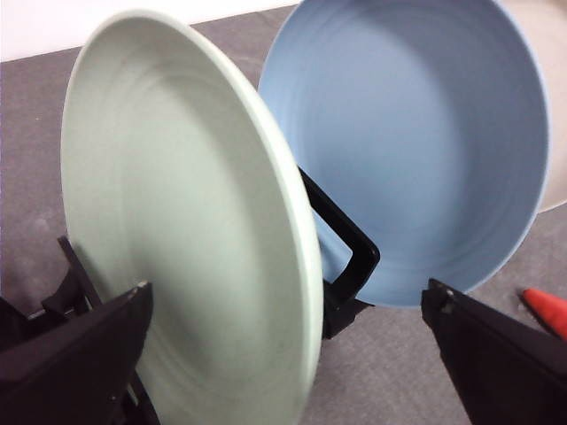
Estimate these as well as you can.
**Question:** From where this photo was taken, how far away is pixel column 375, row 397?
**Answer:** 10.7 in

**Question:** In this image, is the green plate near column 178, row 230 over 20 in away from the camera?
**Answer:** No

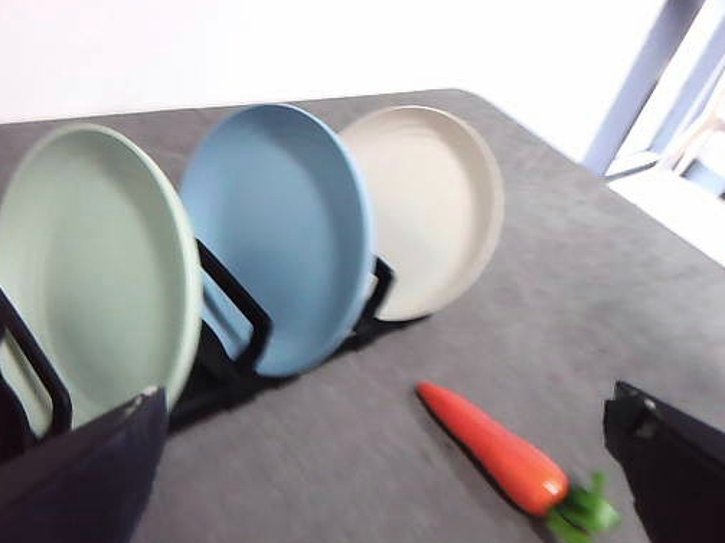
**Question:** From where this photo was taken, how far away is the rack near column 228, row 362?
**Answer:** 20.0 in

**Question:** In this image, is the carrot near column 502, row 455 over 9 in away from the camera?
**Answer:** Yes

